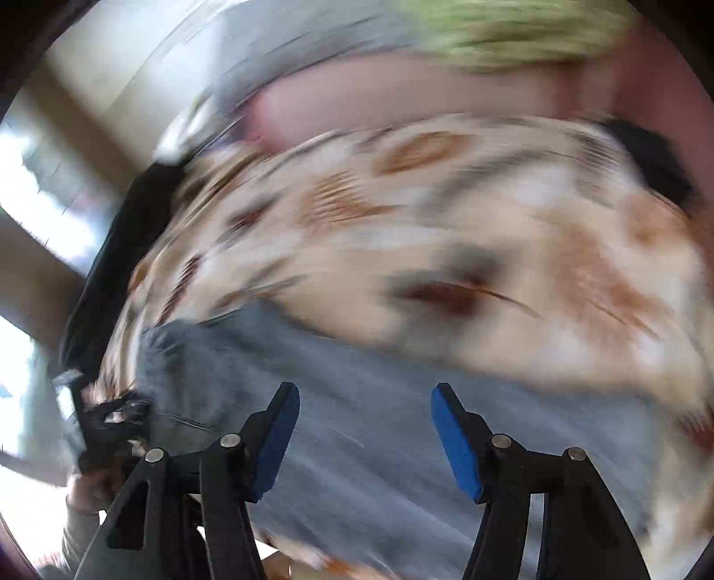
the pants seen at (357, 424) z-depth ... 19.8 cm
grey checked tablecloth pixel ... no grey checked tablecloth in view
